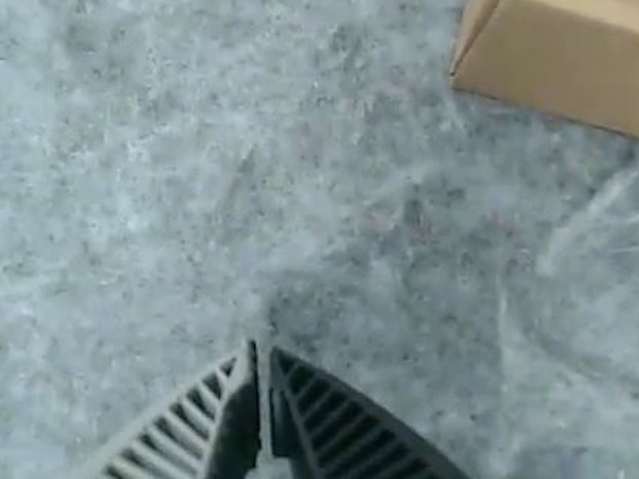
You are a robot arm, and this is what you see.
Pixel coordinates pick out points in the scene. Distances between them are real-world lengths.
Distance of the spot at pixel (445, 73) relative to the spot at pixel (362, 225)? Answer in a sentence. I get 4.7 centimeters.
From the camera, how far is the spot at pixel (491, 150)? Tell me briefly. Looks like 17.2 centimeters.
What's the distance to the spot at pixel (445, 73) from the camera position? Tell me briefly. Somewhere near 17.8 centimeters.
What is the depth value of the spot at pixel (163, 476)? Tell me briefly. Roughly 9.4 centimeters.
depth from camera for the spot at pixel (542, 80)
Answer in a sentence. It's 16.4 centimeters away.
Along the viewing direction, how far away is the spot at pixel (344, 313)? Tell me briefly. Approximately 15.7 centimeters.
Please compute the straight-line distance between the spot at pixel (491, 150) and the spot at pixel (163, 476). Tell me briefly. 11.5 centimeters
